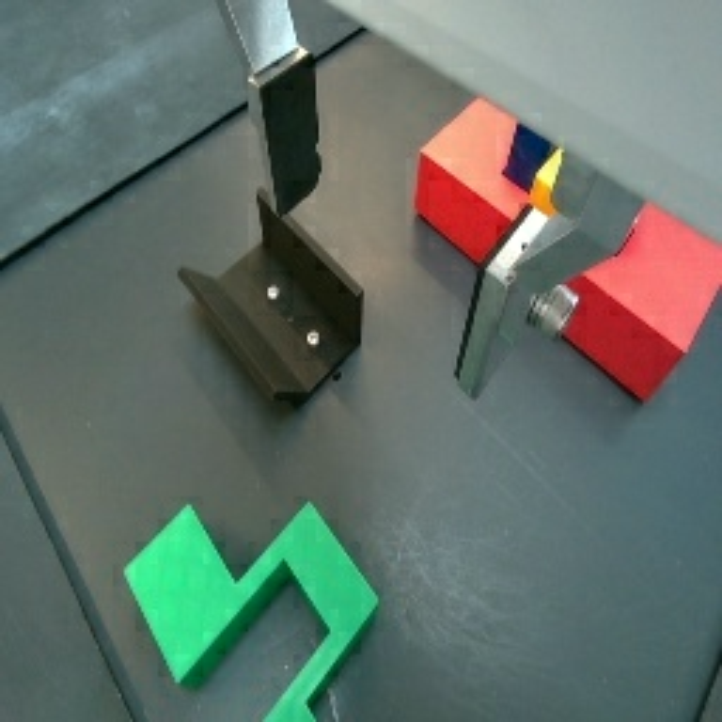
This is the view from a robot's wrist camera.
pixel (246, 136) z distance from camera	18.7in
pixel (40, 641) z distance from camera	9.5in
pixel (627, 314) z distance from camera	12.1in
pixel (351, 156) z distance from camera	18.1in
pixel (145, 604) z distance from camera	9.6in
pixel (562, 376) z distance from camera	13.6in
pixel (661, 542) range from camera	11.4in
